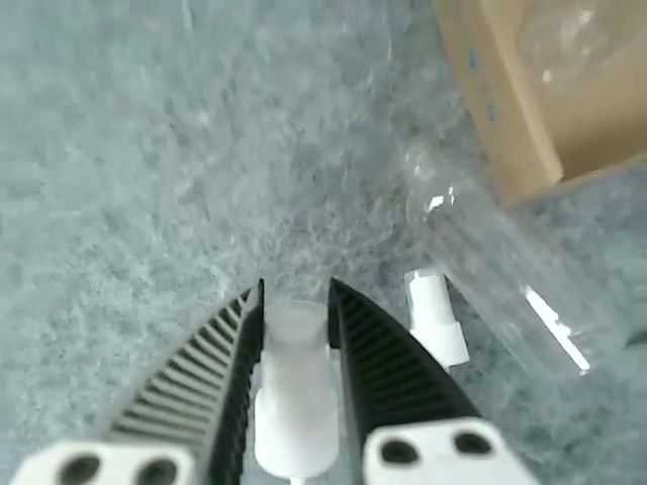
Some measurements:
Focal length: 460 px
Estimate the real-world distance between the spot at pixel (555, 440) and the spot at pixel (121, 357).
0.192 meters
Is the spot at pixel (497, 233) further back in the scene than the spot at pixel (358, 394)?
yes
Is the spot at pixel (555, 440) at less than 0.29 meters from the camera?
yes
Say the depth of the spot at pixel (443, 76).
0.205 meters
is the spot at pixel (232, 236) further away than 0.09 meters from cam
yes
Checking: how far is the spot at pixel (443, 76) from the spot at pixel (497, 233)?
0.075 meters
The spot at pixel (400, 60) and the spot at pixel (358, 394): distance?
0.163 meters
Could you estimate how far the spot at pixel (400, 60) is from the camera?
0.207 meters
